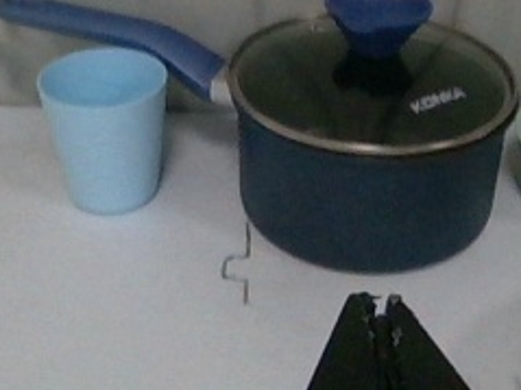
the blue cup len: 103 mm
